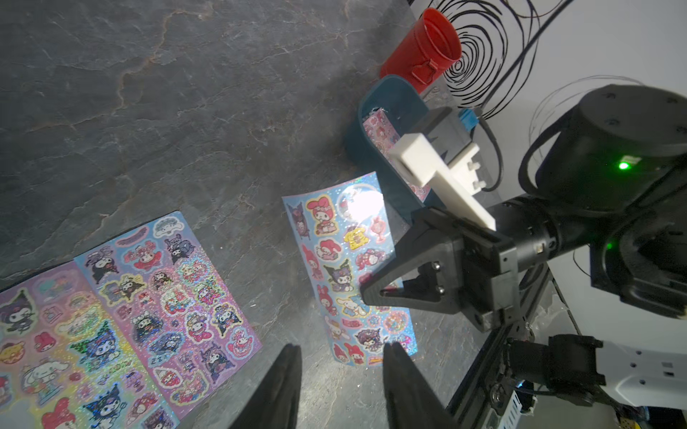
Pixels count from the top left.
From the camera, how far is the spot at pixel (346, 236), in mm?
182 mm

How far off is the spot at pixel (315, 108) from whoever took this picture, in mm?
386 mm

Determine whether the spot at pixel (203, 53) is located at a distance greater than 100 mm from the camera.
Yes

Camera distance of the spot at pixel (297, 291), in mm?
305 mm

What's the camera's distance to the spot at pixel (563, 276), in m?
0.628 m

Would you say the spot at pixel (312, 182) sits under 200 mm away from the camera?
No

